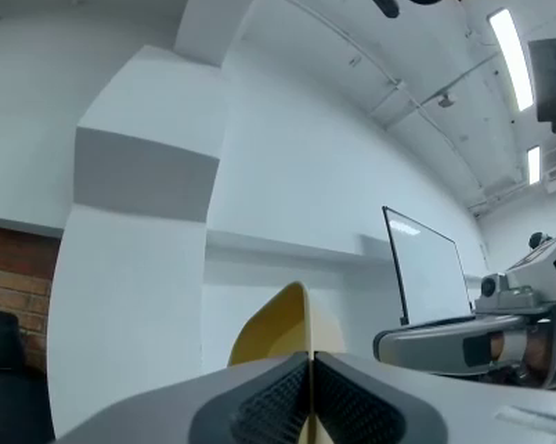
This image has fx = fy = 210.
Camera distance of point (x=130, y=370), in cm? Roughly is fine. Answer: 39 centimetres.
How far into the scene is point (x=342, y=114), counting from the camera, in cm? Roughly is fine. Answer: 172 centimetres.
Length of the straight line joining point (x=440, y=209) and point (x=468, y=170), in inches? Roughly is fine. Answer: 47 inches.
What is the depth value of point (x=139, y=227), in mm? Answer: 558 millimetres.
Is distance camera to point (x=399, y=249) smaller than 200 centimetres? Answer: Yes.
